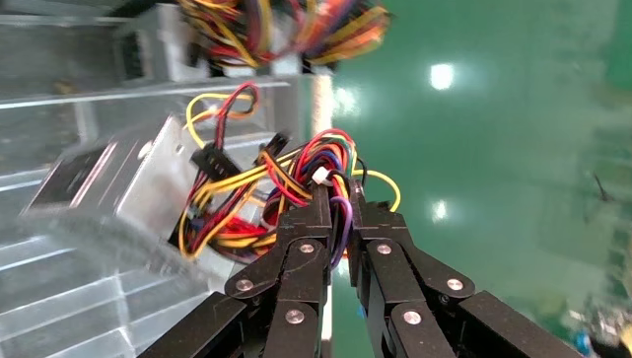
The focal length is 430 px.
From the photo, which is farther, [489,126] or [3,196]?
[489,126]

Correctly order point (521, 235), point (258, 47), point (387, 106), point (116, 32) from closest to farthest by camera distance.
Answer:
point (258, 47)
point (116, 32)
point (387, 106)
point (521, 235)

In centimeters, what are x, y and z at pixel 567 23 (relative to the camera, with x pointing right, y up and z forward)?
(70.3, 43.5, 121.6)

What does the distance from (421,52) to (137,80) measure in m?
0.539

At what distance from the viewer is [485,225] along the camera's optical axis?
1.174 metres

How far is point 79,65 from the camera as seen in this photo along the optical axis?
1.407ft

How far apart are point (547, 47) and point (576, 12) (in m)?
0.186

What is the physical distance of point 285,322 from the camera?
0.089 m

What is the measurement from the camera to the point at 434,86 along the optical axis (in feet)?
2.782

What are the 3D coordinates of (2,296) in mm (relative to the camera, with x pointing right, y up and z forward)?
(-321, -120, 428)

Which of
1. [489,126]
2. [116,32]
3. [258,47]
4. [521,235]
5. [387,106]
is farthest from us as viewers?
[521,235]

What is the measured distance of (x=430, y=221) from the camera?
0.965 meters

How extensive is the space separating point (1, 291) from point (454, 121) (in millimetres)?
830

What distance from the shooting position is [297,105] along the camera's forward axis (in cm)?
60.7

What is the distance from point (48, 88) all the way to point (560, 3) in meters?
1.228

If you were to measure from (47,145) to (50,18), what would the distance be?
12.3 centimetres

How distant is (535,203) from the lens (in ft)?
4.565

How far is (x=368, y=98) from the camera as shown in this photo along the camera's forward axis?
0.725 metres

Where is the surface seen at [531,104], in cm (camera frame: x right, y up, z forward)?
(58.9, 20.4, 118.4)

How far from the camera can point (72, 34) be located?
41.8cm

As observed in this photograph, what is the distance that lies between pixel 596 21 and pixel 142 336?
5.046 feet

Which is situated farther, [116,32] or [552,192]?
[552,192]

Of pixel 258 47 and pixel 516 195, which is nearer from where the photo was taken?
pixel 258 47
